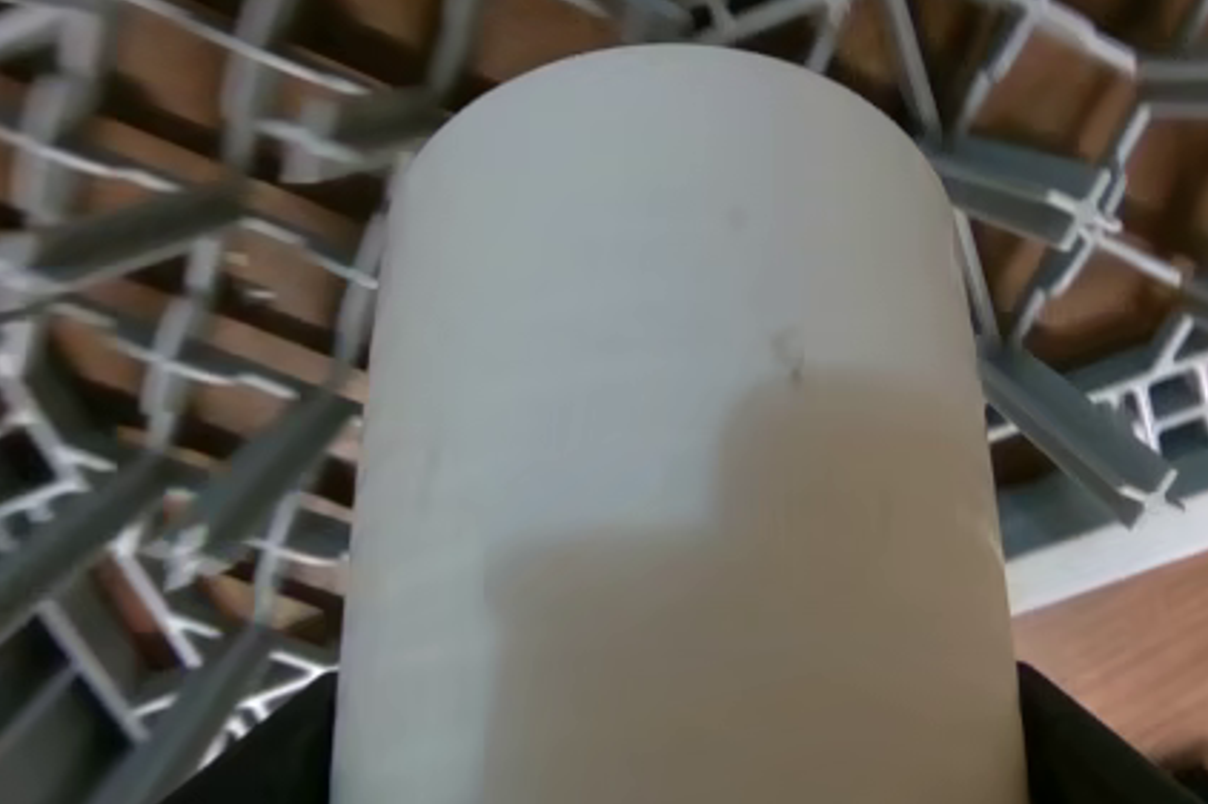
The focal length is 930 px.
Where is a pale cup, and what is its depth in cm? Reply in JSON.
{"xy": [668, 416], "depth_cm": 7.3}
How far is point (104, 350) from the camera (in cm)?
24.2
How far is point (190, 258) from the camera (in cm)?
23.4
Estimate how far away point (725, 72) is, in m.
0.09
